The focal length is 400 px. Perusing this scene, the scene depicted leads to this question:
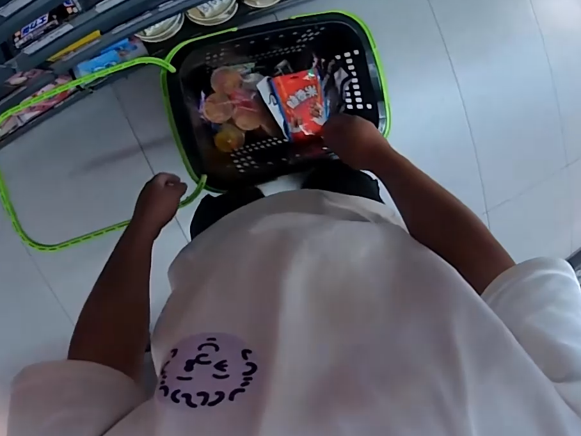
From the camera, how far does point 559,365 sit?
0.19 m

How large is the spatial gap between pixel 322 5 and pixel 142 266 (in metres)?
1.08

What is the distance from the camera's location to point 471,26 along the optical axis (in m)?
1.29

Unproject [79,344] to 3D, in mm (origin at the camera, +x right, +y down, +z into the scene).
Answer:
(-222, 135, 362)

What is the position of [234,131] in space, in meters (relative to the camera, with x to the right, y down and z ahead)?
(-0.163, -0.254, 1.136)

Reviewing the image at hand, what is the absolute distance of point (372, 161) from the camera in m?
0.52

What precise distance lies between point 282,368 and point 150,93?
1.16 m

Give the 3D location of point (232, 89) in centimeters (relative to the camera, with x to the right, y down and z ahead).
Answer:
(-15.9, -36.8, 107.4)

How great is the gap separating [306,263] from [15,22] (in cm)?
49.5

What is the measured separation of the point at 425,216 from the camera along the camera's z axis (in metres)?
0.43

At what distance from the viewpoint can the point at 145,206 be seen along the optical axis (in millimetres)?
556

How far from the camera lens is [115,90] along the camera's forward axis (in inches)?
43.58

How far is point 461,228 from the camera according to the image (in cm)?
39.4

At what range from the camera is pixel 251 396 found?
0.23 m

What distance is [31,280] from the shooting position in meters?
1.23

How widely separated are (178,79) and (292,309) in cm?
68.9
